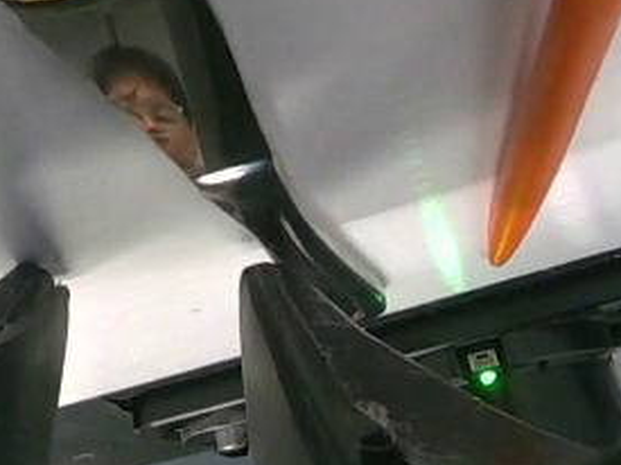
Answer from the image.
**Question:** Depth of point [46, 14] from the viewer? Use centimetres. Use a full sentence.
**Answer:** The camera is separated from point [46, 14] by 8.0 cm.

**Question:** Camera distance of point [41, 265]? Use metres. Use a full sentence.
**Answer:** From the viewpoint of this photo, point [41, 265] is 0.141 m away.

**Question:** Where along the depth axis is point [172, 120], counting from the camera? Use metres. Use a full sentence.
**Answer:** Along the camera's viewing axis, point [172, 120] is 0.105 m out.

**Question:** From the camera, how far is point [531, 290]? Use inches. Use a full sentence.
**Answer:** Point [531, 290] lies at roughly 9.5 in from the camera.

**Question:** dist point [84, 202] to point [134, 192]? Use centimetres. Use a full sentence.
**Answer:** Going straight from point [84, 202] to point [134, 192] covers 0.7 cm.

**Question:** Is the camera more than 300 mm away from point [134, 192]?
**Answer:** no

